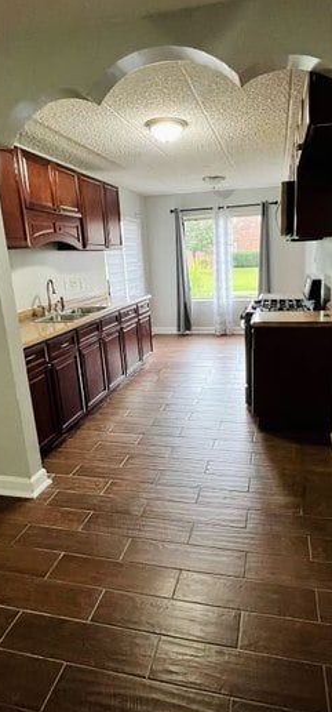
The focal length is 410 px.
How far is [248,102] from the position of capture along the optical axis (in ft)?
8.70

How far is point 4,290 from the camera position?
7.43 feet

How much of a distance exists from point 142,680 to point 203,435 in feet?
5.72

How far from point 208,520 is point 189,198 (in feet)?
16.9

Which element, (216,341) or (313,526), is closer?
(313,526)

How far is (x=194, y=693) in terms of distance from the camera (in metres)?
1.29

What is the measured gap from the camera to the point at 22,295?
370cm

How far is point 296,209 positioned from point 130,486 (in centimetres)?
212

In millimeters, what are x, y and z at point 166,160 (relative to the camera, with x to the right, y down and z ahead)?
(13, -2011, 4137)

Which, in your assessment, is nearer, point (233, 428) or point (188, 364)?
point (233, 428)

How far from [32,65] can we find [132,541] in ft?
7.14

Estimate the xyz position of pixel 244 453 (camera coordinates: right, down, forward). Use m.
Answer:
(0.53, 0.65, 2.70)

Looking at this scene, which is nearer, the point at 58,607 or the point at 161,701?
the point at 161,701

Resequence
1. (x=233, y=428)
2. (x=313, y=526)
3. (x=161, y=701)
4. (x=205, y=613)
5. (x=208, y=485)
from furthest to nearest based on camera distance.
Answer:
(x=233, y=428), (x=208, y=485), (x=313, y=526), (x=205, y=613), (x=161, y=701)

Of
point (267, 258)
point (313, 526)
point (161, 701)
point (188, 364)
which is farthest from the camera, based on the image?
point (267, 258)

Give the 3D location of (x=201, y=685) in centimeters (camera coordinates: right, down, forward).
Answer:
(12, 104, 131)

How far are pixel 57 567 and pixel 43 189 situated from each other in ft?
8.70

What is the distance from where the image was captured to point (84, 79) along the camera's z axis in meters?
1.70

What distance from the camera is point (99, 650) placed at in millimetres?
1469

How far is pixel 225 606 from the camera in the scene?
1580mm

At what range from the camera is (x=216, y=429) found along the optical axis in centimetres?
306

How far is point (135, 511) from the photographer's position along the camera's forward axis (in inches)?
86.7

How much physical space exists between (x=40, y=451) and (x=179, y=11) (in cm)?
248
